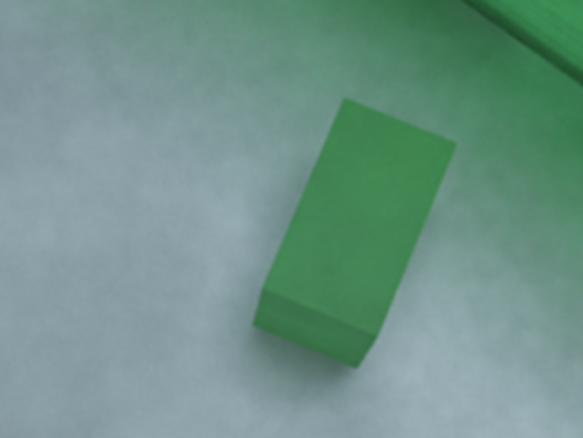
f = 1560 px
In the real scene, the block at (352, 234) and pixel (291, 4) are separated by 11.8 centimeters, point to point.
A string stretched from pixel (333, 211) to pixel (287, 335) would measure 5.8 centimeters.
In the real scene, pixel (494, 270) and pixel (404, 109) are separated by 6.7 centimeters, point to point.
Looking at pixel (291, 4) and pixel (333, 211), the camera sits closer to pixel (333, 211).
Along the camera's viewing axis, the block at (352, 234) is 50.1 centimeters out.
In camera coordinates, pixel (494, 270) has a depth of 55.9 centimeters.
Measured from the camera, pixel (272, 343) is 54.5 centimeters away.
The vector from pixel (239, 85) to pixel (272, 343) has a length of 9.6 centimeters.
